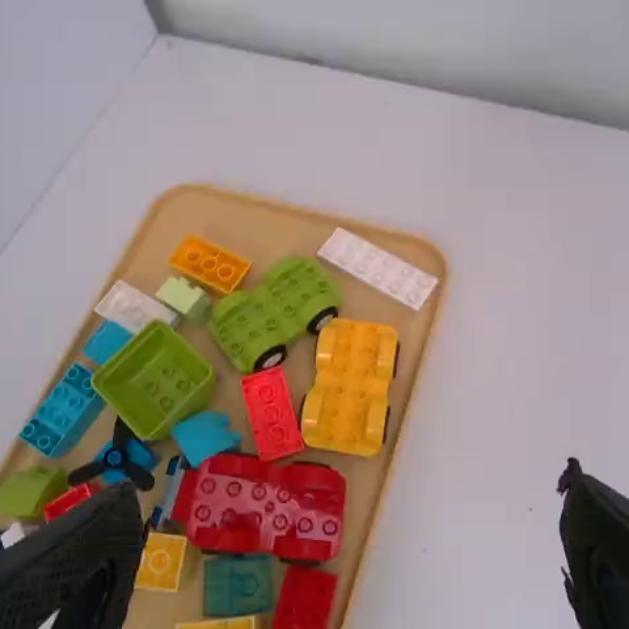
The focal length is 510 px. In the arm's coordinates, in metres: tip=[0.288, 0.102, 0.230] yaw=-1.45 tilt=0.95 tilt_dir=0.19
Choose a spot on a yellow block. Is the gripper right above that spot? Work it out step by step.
Yellow block: pixel (161, 564)
Spot straight below the gripper: (386, 564)
Offset right in the image ≈ -0.140 m
Offset up in the image ≈ -0.001 m
Image right, in the arm's axes = (cos(yaw), sin(yaw)) = (cos(-1.45), sin(-1.45)) = (0.121, -0.993)
Image up, in the arm's axes = (-sin(yaw), cos(yaw)) = (0.993, 0.121)
Move = offset right * image right + offset up * image up = -0.140 * (0.121, -0.993) + (-0.001) * (0.993, 0.121) = (-0.018, 0.139) m
New position = tip + move = (0.288, 0.102) + (-0.018, 0.139) = (0.270, 0.241) m
Length of the move = sqrt((-0.018)^2 + 0.139^2) = 0.140 m
Lined up (within 0.02 m)? 0.140 >= 0.02, so no
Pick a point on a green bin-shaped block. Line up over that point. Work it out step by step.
Green bin-shaped block: pixel (156, 381)
Spot straight below the gripper: (386, 564)
Offset right in the image ≈ -0.160 m
Offset up in the image ≈ 0.117 m
Image right, in the arm's axes = (cos(yaw), sin(yaw)) = (cos(-1.45), sin(-1.45)) = (0.121, -0.993)
Image up, in the arm's axes = (-sin(yaw), cos(yaw)) = (0.993, 0.121)
Move = offset right * image right + offset up * image up = -0.160 * (0.121, -0.993) + 0.117 * (0.993, 0.121) = (0.097, 0.173) m
New position = tip + move = (0.288, 0.102) + (0.097, 0.173) = (0.385, 0.275) m
Length of the move = sqrt(0.097^2 + 0.173^2) = 0.198 m
Lined up already (within 0.02 m)? 0.198 >= 0.02, so no
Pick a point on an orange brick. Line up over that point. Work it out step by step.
Orange brick: pixel (210, 265)
Spot straight below the gripper: (386, 564)
Offset right in the image ≈ -0.133 m
Offset up in the image ≈ 0.216 m
Image right, in the arm's axes = (cos(yaw), sin(yaw)) = (cos(-1.45), sin(-1.45)) = (0.121, -0.993)
Image up, in the arm's axes = (-sin(yaw), cos(yaw)) = (0.993, 0.121)
Move = offset right * image right + offset up * image up = -0.133 * (0.121, -0.993) + 0.216 * (0.993, 0.121) = (0.198, 0.158) m
New position = tip + move = (0.288, 0.102) + (0.198, 0.158) = (0.486, 0.260) m
Length of the move = sqrt(0.198^2 + 0.158^2) = 0.253 m
Lined up already (within 0.02 m)? 0.253 >= 0.02, so no
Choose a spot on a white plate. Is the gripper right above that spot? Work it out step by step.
White plate: pixel (378, 270)
Spot straight below the gripper: (386, 564)
Offset right in the image ≈ 0.000 m
Offset up in the image ≈ 0.210 m
Image right, in the arm's axes = (cos(yaw), sin(yaw)) = (cos(-1.45), sin(-1.45)) = (0.121, -0.993)
Image up, in the arm's axes = (-sin(yaw), cos(yaw)) = (0.993, 0.121)
Move = offset right * image right + offset up * image up = 0.000 * (0.121, -0.993) + 0.210 * (0.993, 0.121) = (0.209, 0.025) m
New position = tip + move = (0.288, 0.102) + (0.209, 0.025) = (0.497, 0.127) m
Length of the move = sqrt(0.209^2 + 0.025^2) = 0.210 m
Lined up (within 0.02 m)? 0.210 >= 0.02, so no
